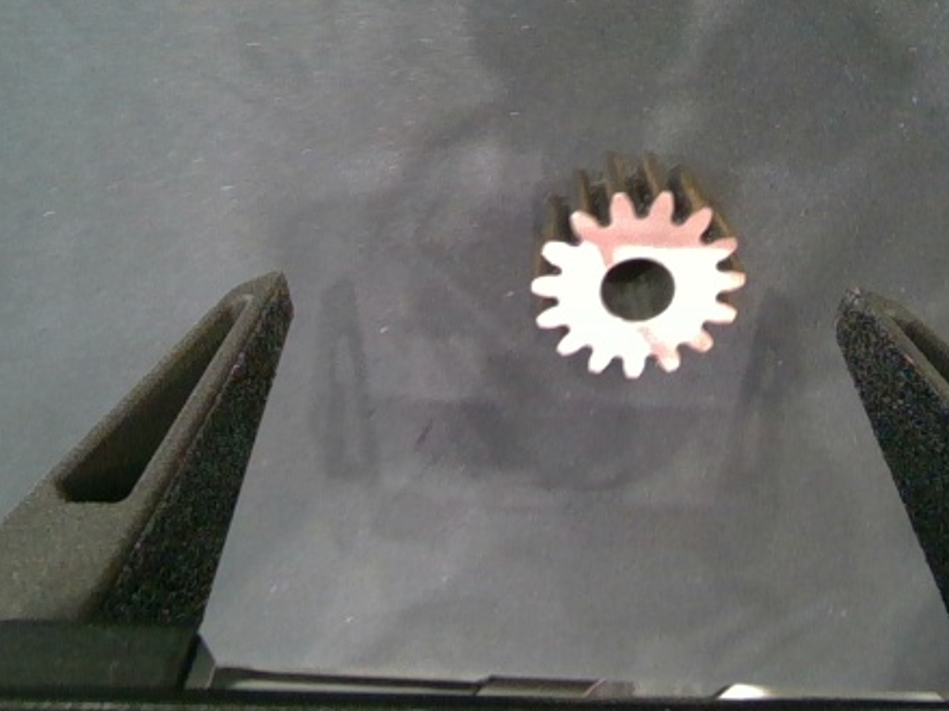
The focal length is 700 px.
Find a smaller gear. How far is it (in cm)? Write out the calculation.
Location: (647, 249)
Endpoints: (561, 328), (708, 241)
Size in pixels = √((708 − 561)² + (328 − 241)²) = 171 px
Physical size ≈ 3.5 cm
Distance = focal length × physical size ÷ size in pixels = 700 × 3.5 ÷ 171 = 14.3 cm
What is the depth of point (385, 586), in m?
0.231
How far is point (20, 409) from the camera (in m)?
0.196
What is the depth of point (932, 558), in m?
0.097
